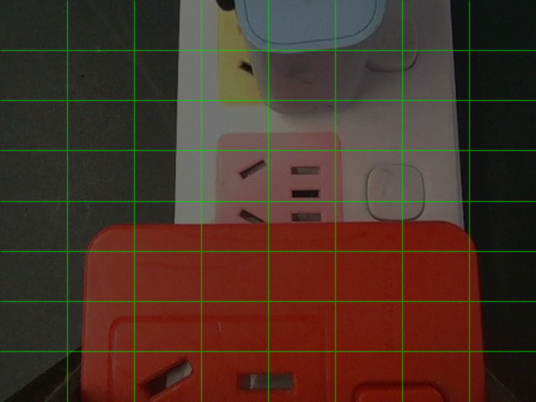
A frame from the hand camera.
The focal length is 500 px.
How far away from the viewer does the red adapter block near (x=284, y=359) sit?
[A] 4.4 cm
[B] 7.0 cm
[B] 7.0 cm
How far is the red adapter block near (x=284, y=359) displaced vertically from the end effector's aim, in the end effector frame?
Up: 1.9 cm
